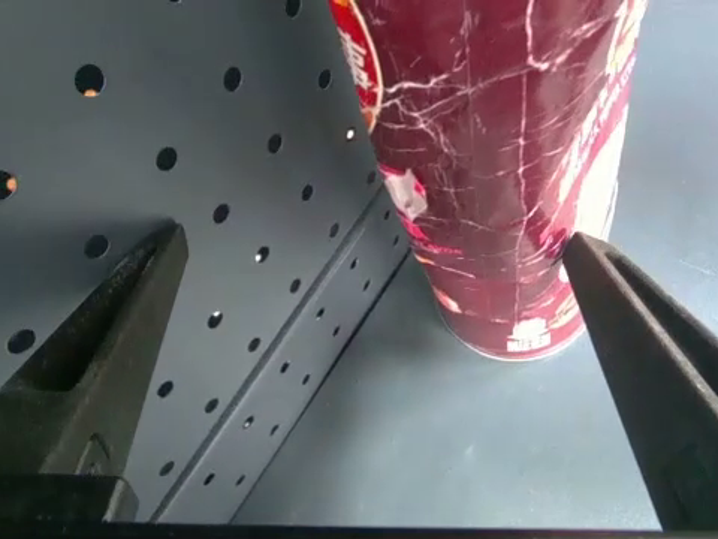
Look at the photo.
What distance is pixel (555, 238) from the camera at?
~13.0 cm.
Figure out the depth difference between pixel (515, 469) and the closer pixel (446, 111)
~10.4 cm.
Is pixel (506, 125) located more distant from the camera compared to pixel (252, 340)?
No.
